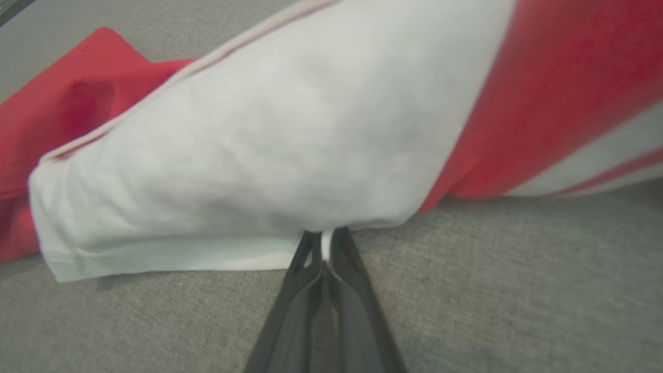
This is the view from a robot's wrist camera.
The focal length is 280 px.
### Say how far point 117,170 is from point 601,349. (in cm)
14.2 centimeters

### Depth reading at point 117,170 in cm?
7.1 centimeters

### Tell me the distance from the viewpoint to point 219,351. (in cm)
9.4 centimeters

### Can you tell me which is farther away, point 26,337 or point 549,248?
point 26,337

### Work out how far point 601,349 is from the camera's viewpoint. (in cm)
7.3 centimeters

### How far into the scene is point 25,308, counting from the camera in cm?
12.4 centimeters

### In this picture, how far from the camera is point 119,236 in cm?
7.8 centimeters

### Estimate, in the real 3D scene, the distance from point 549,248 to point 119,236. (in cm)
13.3 centimeters

